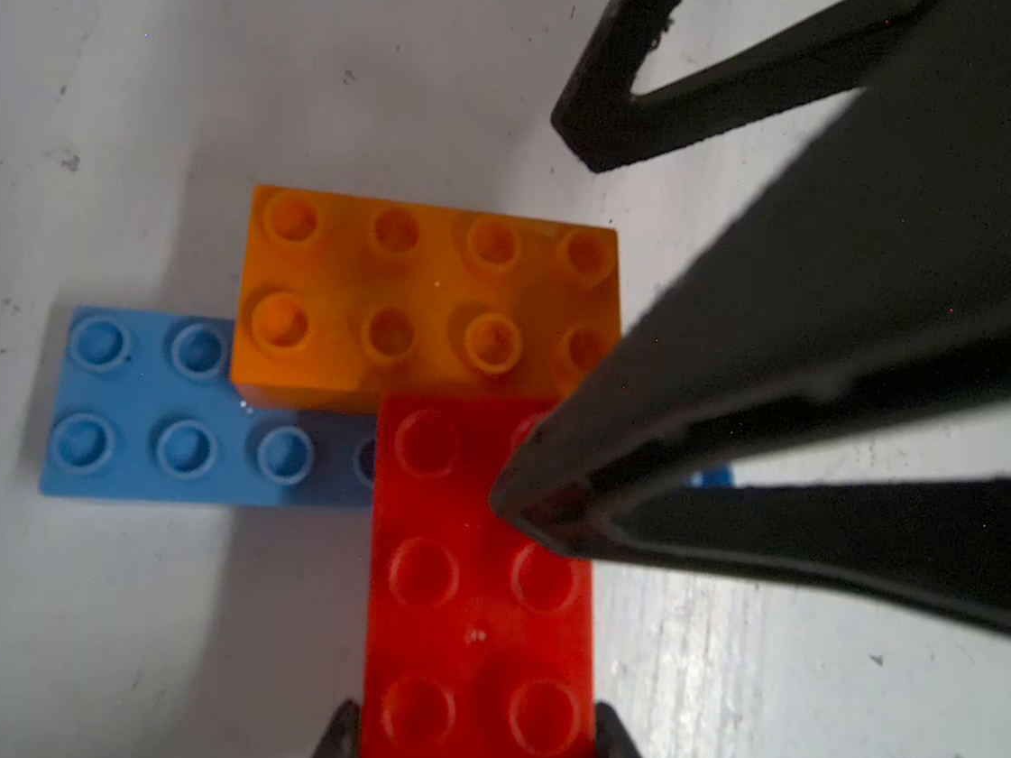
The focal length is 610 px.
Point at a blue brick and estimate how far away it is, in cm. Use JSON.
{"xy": [155, 416], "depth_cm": 10.5}
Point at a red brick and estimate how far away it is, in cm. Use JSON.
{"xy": [478, 651], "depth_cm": 8.4}
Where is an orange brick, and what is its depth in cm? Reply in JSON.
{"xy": [426, 294], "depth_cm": 9.8}
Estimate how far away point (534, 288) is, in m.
0.102
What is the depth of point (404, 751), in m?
0.079
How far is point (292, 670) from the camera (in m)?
0.118
